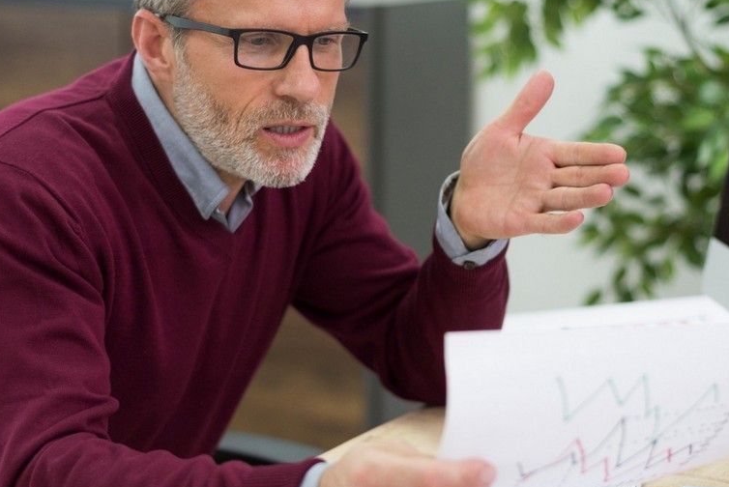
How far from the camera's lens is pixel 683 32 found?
2395 mm

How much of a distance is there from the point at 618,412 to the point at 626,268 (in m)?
1.59

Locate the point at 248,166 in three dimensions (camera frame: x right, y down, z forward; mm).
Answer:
(-119, -79, 1365)

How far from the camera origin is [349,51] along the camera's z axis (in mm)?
2607

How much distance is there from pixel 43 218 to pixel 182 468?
33 cm

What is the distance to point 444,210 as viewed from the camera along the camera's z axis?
4.61 ft

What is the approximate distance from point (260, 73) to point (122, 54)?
170cm

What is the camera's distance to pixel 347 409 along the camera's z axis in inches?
114

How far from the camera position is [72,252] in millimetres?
1202

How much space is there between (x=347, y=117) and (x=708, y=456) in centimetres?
188

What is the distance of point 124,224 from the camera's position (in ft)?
4.33

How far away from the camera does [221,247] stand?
56.6 inches

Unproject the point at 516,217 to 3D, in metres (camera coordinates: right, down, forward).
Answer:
(0.15, -0.03, 1.33)

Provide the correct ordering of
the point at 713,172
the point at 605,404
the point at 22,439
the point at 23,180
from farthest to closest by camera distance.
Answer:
the point at 713,172, the point at 23,180, the point at 22,439, the point at 605,404

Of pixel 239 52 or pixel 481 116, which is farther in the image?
pixel 481 116

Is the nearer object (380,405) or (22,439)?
(22,439)

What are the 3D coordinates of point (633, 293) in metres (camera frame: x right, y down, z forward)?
(0.52, 0.10, 2.54)

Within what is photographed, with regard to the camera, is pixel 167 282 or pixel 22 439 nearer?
pixel 22 439

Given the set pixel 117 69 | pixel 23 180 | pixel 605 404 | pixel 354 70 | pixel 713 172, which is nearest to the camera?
pixel 605 404

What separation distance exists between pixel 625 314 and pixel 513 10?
91 cm

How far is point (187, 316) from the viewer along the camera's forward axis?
4.64 ft

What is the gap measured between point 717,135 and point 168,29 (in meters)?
1.01

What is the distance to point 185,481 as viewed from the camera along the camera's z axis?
3.14 ft
